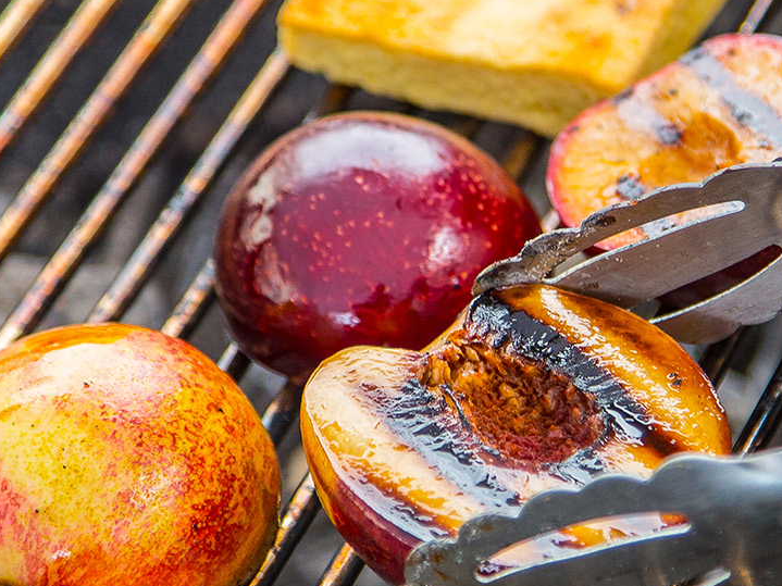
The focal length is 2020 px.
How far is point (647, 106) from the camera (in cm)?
38.3
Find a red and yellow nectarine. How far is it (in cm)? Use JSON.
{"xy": [87, 484], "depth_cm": 32.8}
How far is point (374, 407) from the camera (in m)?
0.331
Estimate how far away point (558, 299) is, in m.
0.337
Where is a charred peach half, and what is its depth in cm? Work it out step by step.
Position in the image: (496, 416)
Edge pixels: (309, 464), (696, 364)
Apparent size = √((696 - 309)² + (464 - 364)²) = 400 px
Actual size ≈ 6.5 cm
Depth = focal length · actual size / apparent size = 2020 · 6.5 / 400 = 32.8 cm
